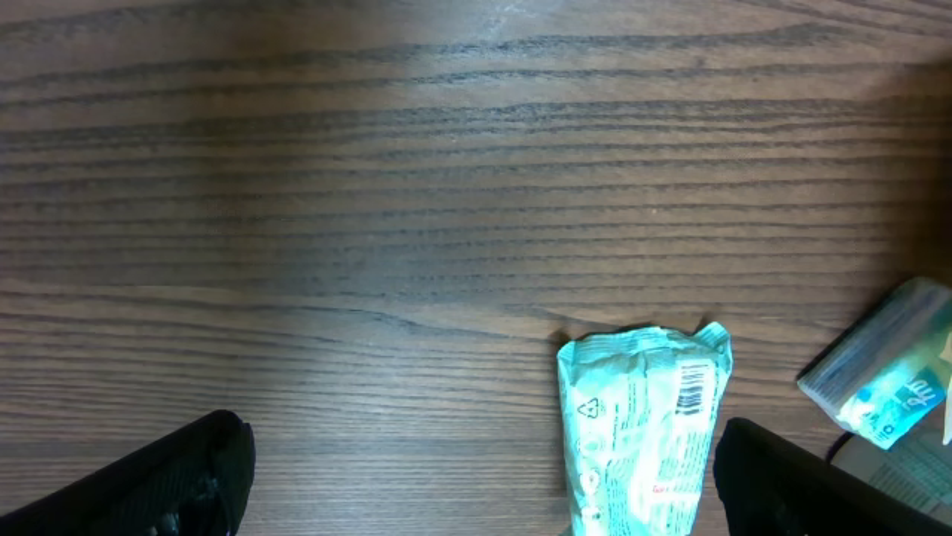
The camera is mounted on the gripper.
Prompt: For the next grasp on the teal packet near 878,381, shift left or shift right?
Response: right

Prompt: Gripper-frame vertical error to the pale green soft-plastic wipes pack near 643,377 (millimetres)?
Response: 56 millimetres down

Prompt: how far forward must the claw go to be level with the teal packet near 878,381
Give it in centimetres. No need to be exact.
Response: 10 centimetres

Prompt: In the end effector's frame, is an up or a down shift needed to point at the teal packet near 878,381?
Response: down

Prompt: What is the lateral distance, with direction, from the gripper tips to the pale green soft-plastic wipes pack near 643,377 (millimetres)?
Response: 70 millimetres to the right

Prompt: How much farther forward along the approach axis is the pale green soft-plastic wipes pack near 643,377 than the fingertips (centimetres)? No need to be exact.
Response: 9 centimetres

